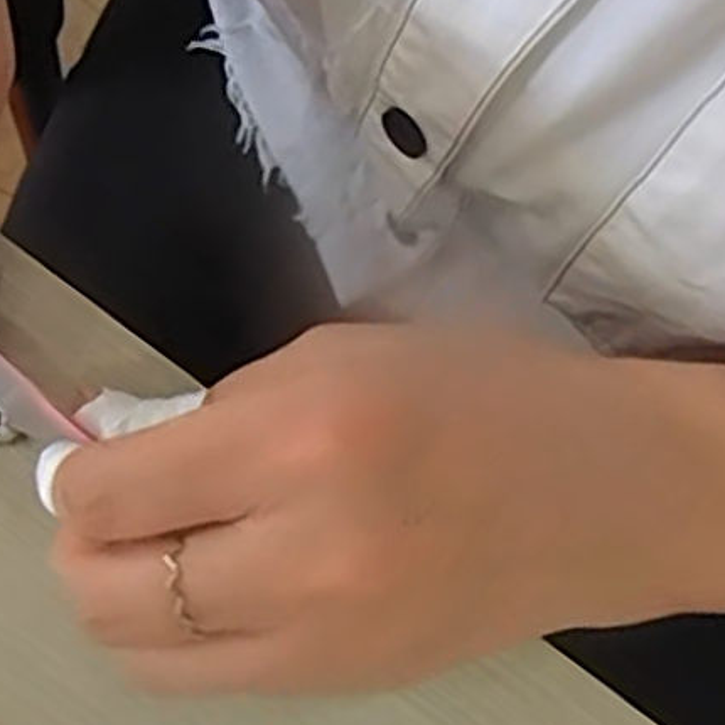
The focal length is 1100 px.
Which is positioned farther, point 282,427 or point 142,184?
point 142,184

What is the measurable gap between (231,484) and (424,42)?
0.121 meters

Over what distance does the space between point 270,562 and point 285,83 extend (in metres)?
0.244

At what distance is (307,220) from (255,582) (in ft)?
0.768

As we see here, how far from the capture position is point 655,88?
0.762 feet

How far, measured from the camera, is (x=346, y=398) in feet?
0.633

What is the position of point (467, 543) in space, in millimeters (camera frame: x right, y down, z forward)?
(18, 33, 200)

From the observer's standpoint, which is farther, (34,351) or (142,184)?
(142,184)

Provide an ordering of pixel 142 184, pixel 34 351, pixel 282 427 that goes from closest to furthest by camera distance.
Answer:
pixel 282 427 → pixel 34 351 → pixel 142 184

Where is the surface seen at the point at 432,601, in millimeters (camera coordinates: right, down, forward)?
(12, 43, 201)

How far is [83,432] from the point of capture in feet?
0.745

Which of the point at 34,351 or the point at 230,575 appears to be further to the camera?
the point at 34,351

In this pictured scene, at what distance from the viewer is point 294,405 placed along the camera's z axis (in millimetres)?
192

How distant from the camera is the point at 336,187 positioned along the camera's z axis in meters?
0.392

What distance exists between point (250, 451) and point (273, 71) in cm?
24.0

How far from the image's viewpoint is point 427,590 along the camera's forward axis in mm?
199

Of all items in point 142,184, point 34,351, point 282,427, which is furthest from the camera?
point 142,184

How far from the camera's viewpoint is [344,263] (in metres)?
0.398

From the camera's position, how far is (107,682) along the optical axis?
0.242 m

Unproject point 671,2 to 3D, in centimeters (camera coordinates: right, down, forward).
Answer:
(5.6, -6.6, 21.5)

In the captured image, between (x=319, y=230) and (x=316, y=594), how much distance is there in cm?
23.1

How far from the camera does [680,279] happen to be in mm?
255

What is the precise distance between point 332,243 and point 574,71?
0.571 feet
